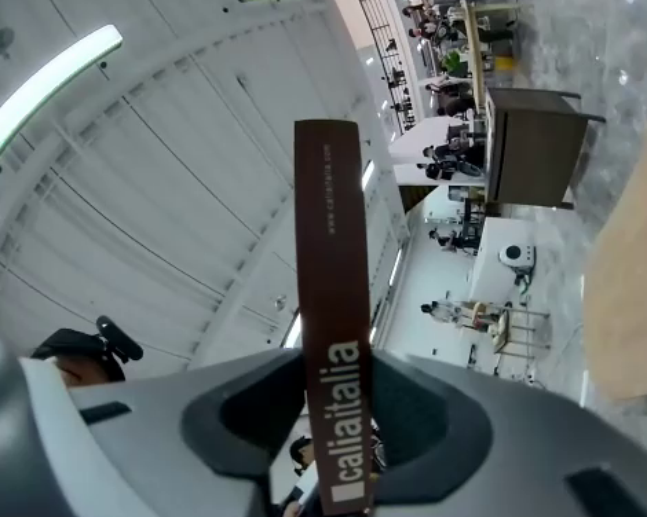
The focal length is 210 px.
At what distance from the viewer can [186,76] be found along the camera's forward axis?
104.6cm

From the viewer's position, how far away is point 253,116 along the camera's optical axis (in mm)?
1594

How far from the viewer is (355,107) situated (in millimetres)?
2642

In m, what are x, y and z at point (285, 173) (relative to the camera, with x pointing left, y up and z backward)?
(0.403, 0.875, -2.038)

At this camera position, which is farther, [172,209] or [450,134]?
[450,134]

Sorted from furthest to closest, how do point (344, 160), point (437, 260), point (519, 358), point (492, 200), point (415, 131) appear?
point (437, 260)
point (415, 131)
point (519, 358)
point (492, 200)
point (344, 160)

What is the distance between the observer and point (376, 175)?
3601 millimetres

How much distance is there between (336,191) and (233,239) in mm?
1836

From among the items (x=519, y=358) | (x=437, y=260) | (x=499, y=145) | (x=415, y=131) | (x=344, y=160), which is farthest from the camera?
(x=437, y=260)

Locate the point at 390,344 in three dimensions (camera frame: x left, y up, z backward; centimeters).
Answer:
(-136.4, -181.5, -404.3)

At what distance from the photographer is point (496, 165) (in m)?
0.932

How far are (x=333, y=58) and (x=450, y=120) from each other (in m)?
2.830

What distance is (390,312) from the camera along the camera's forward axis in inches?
169.92

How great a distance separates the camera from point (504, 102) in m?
0.695

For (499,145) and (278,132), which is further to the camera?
(278,132)

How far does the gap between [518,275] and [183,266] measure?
122.95 inches

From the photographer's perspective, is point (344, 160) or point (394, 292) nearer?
point (344, 160)

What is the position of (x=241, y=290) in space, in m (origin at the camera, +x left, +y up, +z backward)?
(0.698, -0.280, -1.718)

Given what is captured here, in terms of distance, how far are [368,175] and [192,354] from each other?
3046mm

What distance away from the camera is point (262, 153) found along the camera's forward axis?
177.2 centimetres

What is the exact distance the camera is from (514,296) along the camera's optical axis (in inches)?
73.05

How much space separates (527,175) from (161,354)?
2.848m

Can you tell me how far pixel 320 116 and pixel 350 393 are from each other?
9.224 ft
